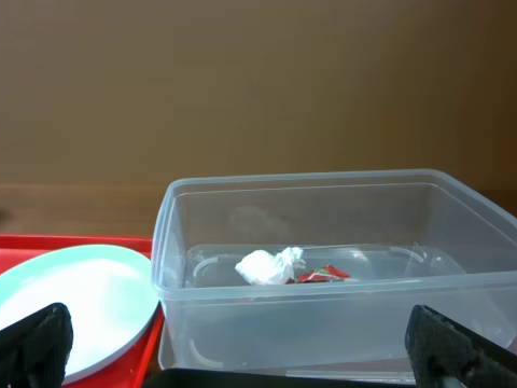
What depth does the camera see the plate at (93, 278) at, in centimeters? Digits only.
=> 38.6
My fingers vs the plate: how far apart, left to right, in centimeters? Digits only. Use signs: + is right.
=> -16.3
